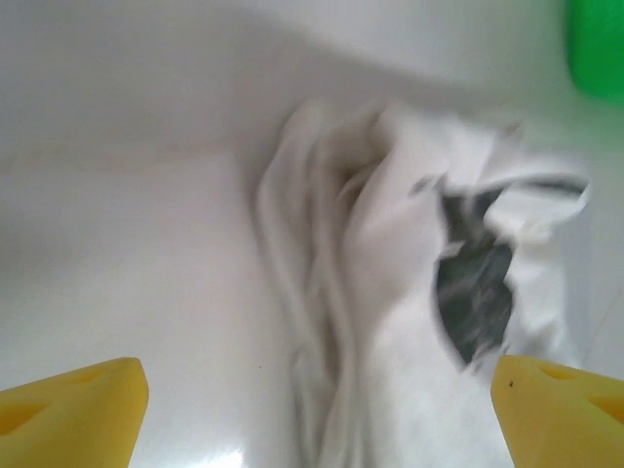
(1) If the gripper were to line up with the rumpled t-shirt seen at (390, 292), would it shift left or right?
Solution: Right.
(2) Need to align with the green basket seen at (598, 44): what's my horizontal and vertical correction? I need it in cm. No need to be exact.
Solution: 21 centimeters to the right / 8 centimeters up.
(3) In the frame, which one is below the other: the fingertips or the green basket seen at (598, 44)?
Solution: The fingertips.
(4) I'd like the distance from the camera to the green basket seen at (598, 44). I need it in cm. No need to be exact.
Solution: 29 centimeters.
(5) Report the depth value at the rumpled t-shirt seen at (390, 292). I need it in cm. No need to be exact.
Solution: 14 centimeters.
